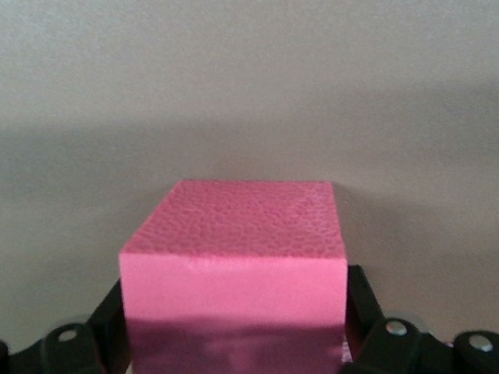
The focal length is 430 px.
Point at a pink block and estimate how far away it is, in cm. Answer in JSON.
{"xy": [233, 271], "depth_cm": 11.2}
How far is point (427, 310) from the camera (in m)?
0.175
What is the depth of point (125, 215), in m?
0.176
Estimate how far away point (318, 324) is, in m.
0.115
